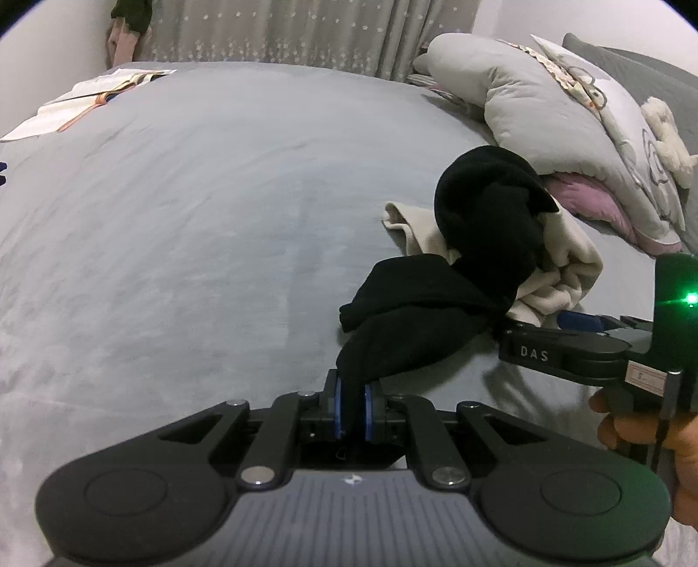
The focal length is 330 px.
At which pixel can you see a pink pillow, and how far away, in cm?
(588, 201), 49.8 cm

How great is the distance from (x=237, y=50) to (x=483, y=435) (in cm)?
245.1

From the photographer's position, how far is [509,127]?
1.972ft

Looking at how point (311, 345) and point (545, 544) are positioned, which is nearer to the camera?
point (545, 544)

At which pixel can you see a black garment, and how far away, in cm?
[441,300], 19.4 cm

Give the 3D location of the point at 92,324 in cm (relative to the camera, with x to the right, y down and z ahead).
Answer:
(-18.4, 1.5, 17.6)

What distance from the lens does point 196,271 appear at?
0.23 metres

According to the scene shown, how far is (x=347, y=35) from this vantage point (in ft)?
5.38

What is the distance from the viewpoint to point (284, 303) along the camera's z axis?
230 mm

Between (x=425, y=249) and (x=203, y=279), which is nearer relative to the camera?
(x=203, y=279)

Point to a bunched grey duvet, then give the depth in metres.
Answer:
[515, 91], 0.571 metres

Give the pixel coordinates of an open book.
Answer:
[87, 98]

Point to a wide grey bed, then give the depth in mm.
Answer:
(209, 227), 269 mm

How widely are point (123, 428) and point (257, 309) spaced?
12.2 centimetres

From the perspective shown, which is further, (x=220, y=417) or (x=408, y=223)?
(x=408, y=223)

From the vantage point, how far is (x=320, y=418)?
0.10 m

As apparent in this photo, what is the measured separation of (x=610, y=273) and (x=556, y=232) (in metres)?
0.30

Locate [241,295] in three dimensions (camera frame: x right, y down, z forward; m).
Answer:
(-0.080, -0.006, 0.226)

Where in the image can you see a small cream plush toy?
(665, 130)

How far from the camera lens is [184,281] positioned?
0.729ft

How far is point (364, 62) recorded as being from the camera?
1.82 meters

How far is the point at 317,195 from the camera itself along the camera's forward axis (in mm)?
341

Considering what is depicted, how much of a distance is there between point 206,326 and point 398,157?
0.41 metres
